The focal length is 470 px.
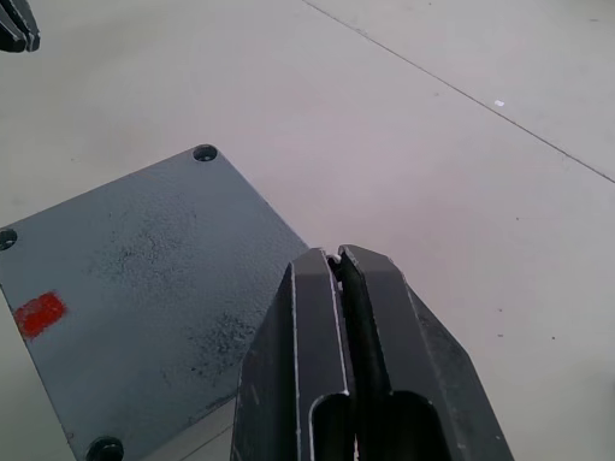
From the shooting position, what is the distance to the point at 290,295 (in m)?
0.080

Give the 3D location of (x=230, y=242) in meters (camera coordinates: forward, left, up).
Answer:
(0.131, 0.022, -0.004)

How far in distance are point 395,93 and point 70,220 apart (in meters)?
0.210

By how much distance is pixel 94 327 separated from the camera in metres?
0.112

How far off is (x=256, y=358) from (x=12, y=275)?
88 millimetres

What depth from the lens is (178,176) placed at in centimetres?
14.7

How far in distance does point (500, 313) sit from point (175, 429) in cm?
13.5

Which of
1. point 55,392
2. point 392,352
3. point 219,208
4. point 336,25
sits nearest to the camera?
point 392,352

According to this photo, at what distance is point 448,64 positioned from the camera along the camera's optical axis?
0.306m

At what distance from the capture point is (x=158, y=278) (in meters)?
0.122

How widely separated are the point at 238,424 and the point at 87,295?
7.5cm

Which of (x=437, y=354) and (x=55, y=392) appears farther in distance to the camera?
(x=55, y=392)

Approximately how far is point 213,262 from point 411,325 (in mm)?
71

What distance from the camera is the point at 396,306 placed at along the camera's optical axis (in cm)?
7.2

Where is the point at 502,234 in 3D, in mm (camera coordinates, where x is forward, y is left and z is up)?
(210, -88, -2)

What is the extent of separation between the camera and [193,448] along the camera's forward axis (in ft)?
0.350

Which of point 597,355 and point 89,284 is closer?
point 89,284

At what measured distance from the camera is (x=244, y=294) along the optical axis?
0.395 ft

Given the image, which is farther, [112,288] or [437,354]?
[112,288]

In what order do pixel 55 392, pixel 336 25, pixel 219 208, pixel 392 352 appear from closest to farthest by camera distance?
pixel 392 352, pixel 55 392, pixel 219 208, pixel 336 25

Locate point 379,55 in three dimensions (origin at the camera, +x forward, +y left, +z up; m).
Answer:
(0.311, -0.048, 0.115)

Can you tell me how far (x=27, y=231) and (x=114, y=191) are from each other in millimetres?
27

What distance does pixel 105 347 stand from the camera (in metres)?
0.109
